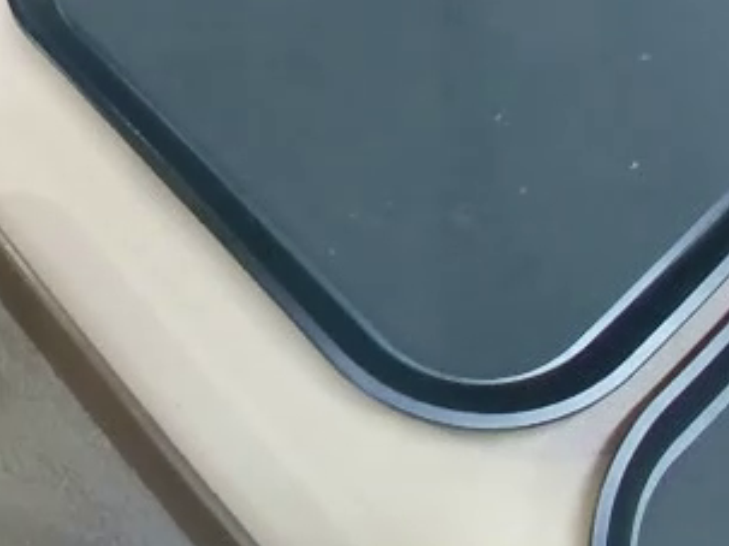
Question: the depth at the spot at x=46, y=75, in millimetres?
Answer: 277 mm

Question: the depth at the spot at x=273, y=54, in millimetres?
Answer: 271 mm

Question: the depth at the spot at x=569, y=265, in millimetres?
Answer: 250 mm

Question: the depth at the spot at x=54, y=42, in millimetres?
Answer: 274 mm

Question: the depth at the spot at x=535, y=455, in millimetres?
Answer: 238 mm

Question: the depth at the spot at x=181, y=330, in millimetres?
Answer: 252 mm

